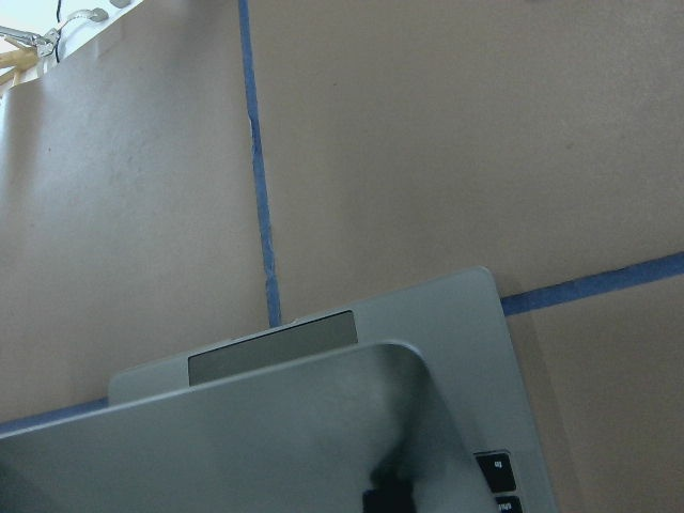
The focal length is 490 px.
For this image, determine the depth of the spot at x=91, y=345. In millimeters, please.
Looks like 422 millimeters.
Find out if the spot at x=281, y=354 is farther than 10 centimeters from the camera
Yes.
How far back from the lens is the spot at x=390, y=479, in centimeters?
Approximately 15.3 centimeters.
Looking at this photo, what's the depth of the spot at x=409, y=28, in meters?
0.337 meters or so.
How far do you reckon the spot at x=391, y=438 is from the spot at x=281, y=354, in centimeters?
Somewhere around 17.2 centimeters.
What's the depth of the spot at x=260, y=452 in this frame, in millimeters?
166 millimeters.
